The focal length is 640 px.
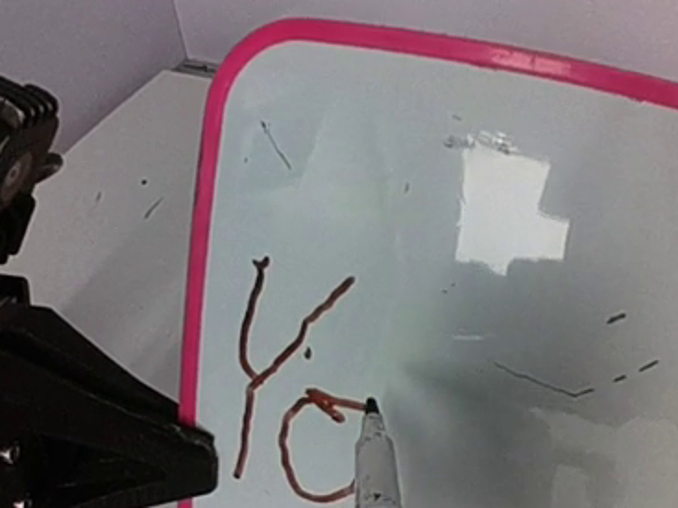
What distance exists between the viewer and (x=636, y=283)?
0.444 ft

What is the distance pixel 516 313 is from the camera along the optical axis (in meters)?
0.15

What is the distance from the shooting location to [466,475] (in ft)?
0.53

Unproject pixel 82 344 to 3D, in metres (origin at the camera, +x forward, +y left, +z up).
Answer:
(0.203, 0.088, -0.030)

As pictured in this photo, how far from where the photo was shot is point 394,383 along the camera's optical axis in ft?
0.54

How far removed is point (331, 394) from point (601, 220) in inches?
3.37

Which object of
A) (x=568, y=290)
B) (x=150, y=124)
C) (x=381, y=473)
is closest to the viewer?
(x=381, y=473)

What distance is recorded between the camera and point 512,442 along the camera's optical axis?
15.3 centimetres

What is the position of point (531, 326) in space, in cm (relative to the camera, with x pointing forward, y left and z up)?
(14.7, -4.6, -1.7)

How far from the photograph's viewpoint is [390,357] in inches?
6.44

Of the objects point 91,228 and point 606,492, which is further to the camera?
point 91,228

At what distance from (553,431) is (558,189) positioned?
0.06m

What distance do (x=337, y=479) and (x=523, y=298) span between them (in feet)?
0.25

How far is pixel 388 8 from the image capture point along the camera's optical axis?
1.828 ft

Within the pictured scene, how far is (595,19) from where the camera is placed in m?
0.45

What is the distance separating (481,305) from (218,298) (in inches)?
2.99

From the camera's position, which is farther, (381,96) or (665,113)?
(381,96)

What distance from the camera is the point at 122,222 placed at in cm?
52.8

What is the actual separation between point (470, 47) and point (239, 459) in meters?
0.14

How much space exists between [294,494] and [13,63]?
1.759 feet

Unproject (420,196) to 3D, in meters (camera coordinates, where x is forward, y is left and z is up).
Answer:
(0.154, -0.020, 0.014)

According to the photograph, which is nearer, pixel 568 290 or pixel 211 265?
pixel 568 290

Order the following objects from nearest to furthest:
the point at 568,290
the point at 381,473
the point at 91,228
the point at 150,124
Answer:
1. the point at 381,473
2. the point at 568,290
3. the point at 91,228
4. the point at 150,124
